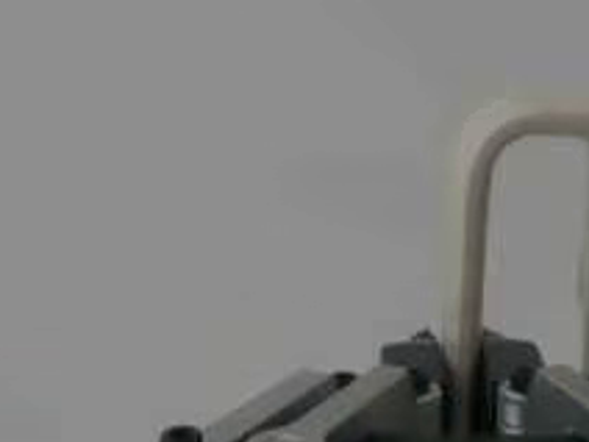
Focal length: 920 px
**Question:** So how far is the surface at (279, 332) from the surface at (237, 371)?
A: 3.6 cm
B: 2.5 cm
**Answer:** A

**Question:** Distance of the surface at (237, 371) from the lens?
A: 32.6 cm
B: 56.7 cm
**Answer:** B

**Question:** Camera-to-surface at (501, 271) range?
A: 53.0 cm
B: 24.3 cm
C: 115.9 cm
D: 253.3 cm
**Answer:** A

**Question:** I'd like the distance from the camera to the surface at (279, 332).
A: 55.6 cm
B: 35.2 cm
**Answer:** A

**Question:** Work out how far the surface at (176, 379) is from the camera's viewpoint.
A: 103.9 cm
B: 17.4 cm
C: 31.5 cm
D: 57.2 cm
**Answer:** D

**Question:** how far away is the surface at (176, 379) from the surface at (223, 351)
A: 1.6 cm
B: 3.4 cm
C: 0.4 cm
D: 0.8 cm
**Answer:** B

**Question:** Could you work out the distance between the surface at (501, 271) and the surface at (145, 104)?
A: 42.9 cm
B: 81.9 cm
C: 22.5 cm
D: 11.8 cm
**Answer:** C

